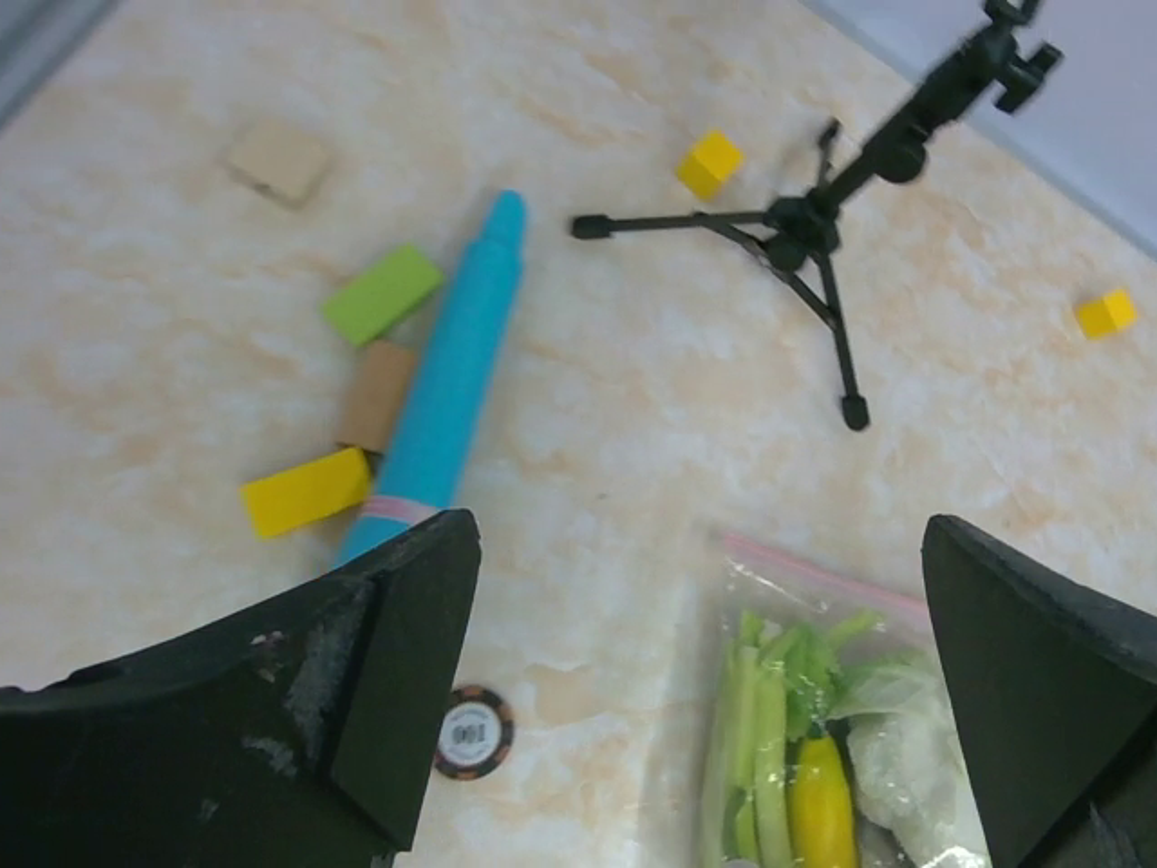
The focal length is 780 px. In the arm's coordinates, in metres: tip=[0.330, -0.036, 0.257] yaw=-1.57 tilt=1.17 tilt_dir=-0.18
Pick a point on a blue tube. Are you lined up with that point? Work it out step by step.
Blue tube: pixel (413, 489)
Going straight down, the gripper lands at: (491, 599)
Offset right in the image ~ -0.041 m
Offset up in the image ~ 0.043 m
Image right, in the arm's axes = (cos(yaw), sin(yaw)) = (cos(-1.57), sin(-1.57)) = (0.001, -1.000)
Image up, in the arm's axes = (-sin(yaw), cos(yaw)) = (1.000, 0.001)
Move = offset right * image right + offset up * image up = -0.041 * (0.001, -1.000) + 0.043 * (1.000, 0.001) = (0.043, 0.041) m
New position = tip + move = (0.330, -0.036) + (0.043, 0.041) = (0.373, 0.005) m
Distance to move = sqrt(0.043**2 + 0.041**2) = 0.059 m
Lined up (within 0.02 m)? 0.059 >= 0.02, so no
